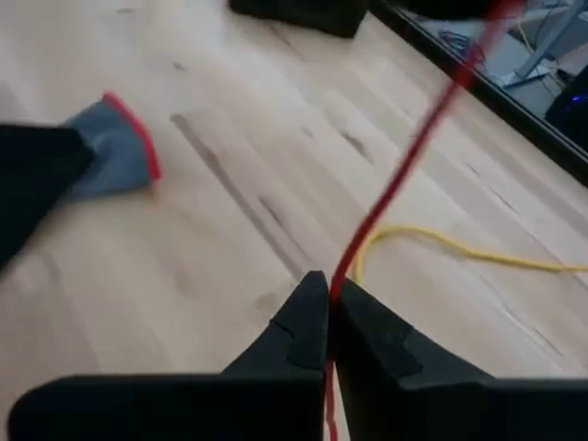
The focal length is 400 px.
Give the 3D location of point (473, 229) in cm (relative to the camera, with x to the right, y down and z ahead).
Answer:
(15.1, 0.8, 33.3)

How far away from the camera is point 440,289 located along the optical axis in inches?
11.13

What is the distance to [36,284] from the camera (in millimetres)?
209

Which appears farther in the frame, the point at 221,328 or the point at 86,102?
the point at 86,102

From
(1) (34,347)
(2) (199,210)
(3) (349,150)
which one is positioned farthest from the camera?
(3) (349,150)

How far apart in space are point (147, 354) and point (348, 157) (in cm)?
22.5

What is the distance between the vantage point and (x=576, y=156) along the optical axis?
430mm

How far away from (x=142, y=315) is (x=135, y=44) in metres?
0.263

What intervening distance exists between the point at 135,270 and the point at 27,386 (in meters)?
0.075

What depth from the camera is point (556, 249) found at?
34.9 centimetres

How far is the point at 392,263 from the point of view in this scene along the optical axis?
0.935 ft

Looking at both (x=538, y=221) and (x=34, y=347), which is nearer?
(x=34, y=347)

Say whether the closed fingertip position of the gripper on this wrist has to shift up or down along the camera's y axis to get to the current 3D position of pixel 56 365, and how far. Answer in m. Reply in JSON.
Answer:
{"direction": "down", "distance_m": 0.051}

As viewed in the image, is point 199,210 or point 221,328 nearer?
point 221,328

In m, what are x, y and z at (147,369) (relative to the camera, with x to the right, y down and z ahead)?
(-0.074, 0.075, 0.199)

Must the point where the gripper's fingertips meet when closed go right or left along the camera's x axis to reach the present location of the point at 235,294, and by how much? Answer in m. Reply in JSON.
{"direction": "left", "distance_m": 0.045}

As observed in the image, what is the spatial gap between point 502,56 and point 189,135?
2.996 meters

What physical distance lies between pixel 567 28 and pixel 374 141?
9.652 ft

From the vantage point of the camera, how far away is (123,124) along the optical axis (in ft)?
0.861

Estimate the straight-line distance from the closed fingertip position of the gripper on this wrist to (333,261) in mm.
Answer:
164

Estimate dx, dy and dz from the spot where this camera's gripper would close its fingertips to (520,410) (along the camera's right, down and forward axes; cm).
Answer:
(1.0, -0.2, -7.3)

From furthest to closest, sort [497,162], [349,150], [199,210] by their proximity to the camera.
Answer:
[497,162]
[349,150]
[199,210]

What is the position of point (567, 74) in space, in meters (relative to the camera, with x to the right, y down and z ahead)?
(1.918, -1.026, 2.755)

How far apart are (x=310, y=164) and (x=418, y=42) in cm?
30.5

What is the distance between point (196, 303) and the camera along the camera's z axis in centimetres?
22.7

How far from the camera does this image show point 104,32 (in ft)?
1.170

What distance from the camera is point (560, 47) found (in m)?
2.750
